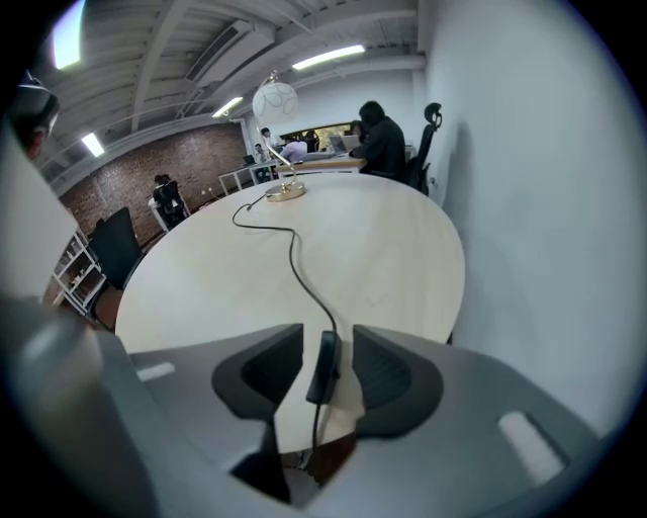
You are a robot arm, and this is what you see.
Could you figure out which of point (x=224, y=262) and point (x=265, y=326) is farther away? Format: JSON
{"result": "point (x=224, y=262)"}
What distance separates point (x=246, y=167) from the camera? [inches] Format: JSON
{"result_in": 112.8}
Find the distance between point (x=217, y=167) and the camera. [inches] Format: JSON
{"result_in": 159.1}
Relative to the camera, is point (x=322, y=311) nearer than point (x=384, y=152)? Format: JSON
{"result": true}
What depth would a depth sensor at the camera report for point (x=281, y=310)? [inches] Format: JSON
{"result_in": 7.0}
